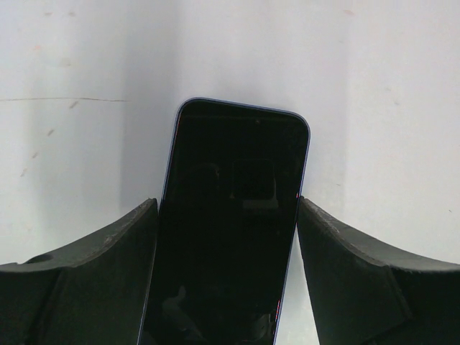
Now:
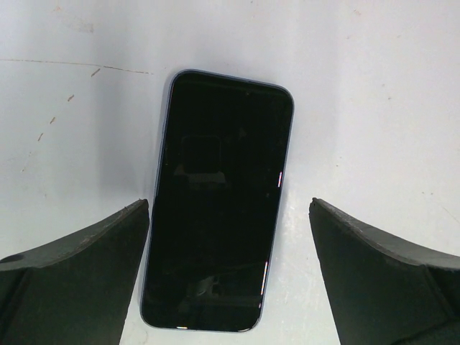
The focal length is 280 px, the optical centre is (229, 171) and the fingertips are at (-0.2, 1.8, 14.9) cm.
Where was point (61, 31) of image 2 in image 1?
[39, 68]
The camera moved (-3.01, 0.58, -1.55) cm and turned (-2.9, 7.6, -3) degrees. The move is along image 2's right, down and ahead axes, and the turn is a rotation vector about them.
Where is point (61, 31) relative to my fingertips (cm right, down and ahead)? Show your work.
Match in image 1: (39, 68)
Lens distortion: small
With the camera's turn undone = (39, 68) rotated by (2.9, -7.6, 3) degrees = (-19, 27)
Disparity in x = -19 − 61 = -80 px
Pixels from centre = -19 − 229 = -248 px
Depth = (focal length × move right − pixels from centre × move ahead) ÷ disparity = (280 × (-3.01) − (-248) × (-1.55)) ÷ (-80) = (-842.8 − 384.4) ÷ (-80) = -1227.2 ÷ (-80) = 15.3 cm
Right of the camera = (x − centre x) × depth ÷ focal length = (61 − 229) × 15.3 ÷ 280 = -9.2 cm
Down from the camera = (y − centre y) × depth ÷ focal length = (31 − 171) × 15.3 ÷ 280 = -7.7 cm
From the fingertips = (right, down, depth) − fingertips = (-9.2, -7.7, 15.3) − (-0.2, 1.8, 14.9) = (-9.0, -9.5, 0.4) cm
Between the fingers? no
